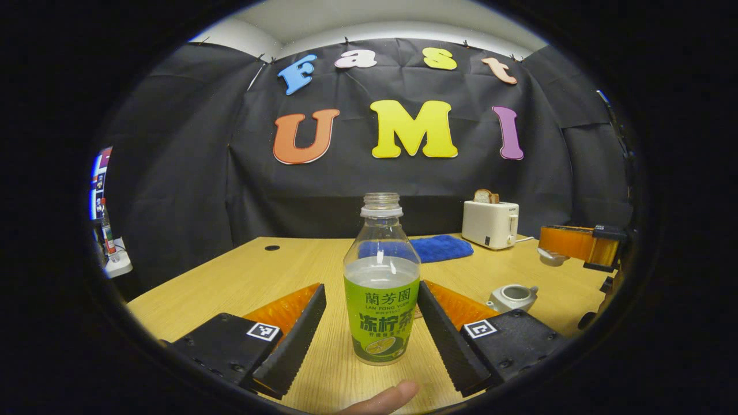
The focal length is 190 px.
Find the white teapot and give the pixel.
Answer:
[510,297]

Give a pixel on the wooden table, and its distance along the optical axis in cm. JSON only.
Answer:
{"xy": [277, 276], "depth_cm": 33.5}

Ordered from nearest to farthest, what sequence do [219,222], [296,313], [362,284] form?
[296,313], [362,284], [219,222]

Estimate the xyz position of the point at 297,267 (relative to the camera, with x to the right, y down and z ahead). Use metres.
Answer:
(-0.170, 0.155, 0.392)

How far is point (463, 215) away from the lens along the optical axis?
641 millimetres

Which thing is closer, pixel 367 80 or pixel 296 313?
pixel 296 313

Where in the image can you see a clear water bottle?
(380, 289)

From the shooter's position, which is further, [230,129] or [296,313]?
[230,129]

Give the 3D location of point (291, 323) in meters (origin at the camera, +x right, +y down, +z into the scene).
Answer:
(-0.046, 0.077, 0.081)

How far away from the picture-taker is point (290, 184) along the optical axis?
64.1 centimetres

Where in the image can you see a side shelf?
(113, 263)

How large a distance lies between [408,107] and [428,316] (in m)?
0.724

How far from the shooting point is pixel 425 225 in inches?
25.59

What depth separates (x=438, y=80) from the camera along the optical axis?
1.884 ft

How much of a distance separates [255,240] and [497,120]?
1.156m

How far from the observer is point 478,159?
596 millimetres

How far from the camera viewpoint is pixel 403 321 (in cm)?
11.7

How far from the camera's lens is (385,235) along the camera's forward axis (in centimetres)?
13.1

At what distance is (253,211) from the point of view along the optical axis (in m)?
0.662

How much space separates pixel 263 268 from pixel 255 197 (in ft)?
1.402

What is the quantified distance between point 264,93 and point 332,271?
991 mm

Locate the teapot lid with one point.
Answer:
[550,257]
